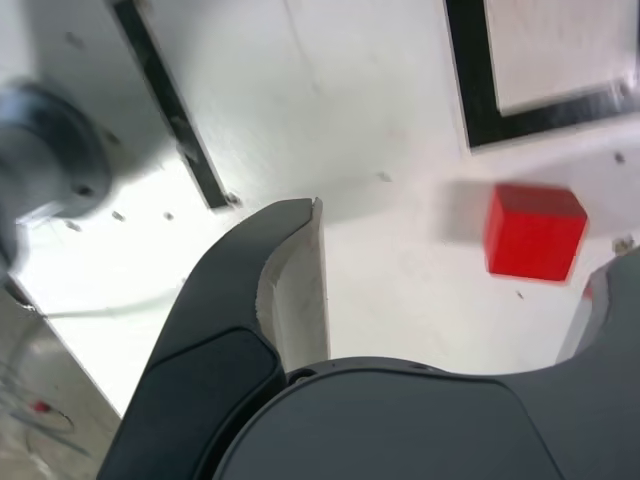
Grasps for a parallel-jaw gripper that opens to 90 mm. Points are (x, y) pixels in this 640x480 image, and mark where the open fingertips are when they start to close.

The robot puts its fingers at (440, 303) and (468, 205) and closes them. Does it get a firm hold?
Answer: No

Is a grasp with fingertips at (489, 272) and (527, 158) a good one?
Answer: Yes

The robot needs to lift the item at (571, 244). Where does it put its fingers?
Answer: [[464, 201], [592, 228]]

